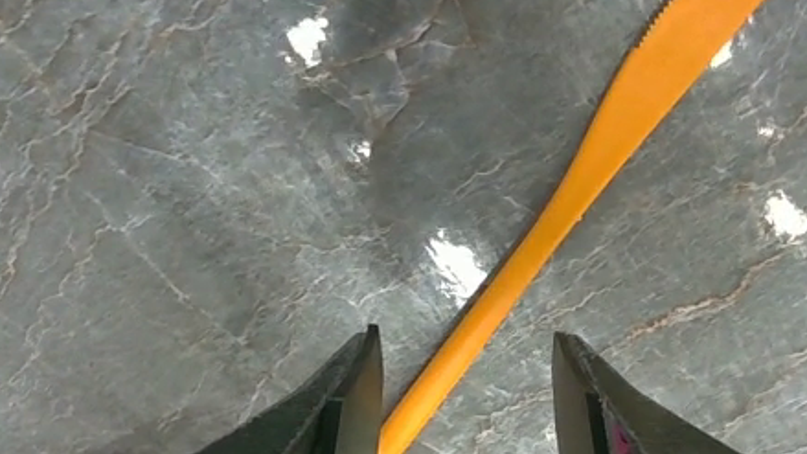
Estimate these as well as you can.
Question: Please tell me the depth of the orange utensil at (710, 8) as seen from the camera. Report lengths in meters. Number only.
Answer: 0.136

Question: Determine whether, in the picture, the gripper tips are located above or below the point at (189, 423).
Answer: above

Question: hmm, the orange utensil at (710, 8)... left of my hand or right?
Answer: right

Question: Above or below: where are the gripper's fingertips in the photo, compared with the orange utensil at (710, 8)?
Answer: below

